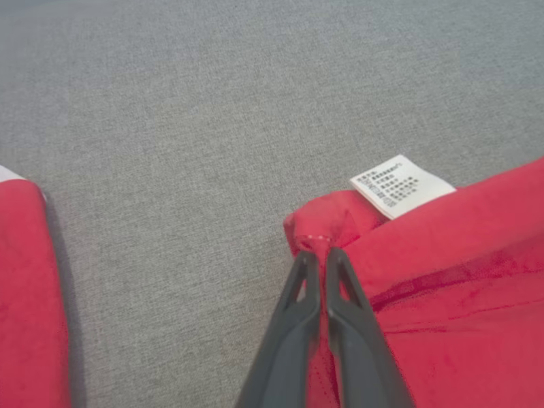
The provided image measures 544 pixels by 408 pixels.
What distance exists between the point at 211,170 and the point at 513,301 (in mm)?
177

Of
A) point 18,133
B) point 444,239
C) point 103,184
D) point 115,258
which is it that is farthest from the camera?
point 18,133

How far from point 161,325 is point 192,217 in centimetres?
5.6

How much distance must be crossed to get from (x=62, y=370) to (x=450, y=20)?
0.325 m

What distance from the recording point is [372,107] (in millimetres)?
210

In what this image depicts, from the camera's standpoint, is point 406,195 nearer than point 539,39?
Yes

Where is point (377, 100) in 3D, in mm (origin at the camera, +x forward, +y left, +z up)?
(213, -68, 67)

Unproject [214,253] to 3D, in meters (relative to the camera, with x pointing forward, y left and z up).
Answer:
(0.177, 0.029, -0.025)

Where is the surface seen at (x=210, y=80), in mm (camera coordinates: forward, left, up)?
(232, 39, 79)

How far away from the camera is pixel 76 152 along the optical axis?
0.701 feet

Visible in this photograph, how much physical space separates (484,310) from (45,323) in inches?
7.90

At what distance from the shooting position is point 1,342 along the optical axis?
14.4 centimetres

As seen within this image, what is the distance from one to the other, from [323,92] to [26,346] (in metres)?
0.201

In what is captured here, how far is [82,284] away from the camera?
177 mm

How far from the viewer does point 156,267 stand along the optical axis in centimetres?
17.6

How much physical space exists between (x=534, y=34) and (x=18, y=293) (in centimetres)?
36.5

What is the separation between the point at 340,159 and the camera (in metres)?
0.195

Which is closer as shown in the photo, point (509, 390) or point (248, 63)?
point (509, 390)

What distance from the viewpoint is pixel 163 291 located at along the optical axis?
17.1cm

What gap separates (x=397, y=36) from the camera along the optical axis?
0.789 feet

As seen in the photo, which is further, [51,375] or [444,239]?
[51,375]

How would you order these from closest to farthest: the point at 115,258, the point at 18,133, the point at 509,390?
the point at 509,390
the point at 115,258
the point at 18,133

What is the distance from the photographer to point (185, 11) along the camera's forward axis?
27.5 cm
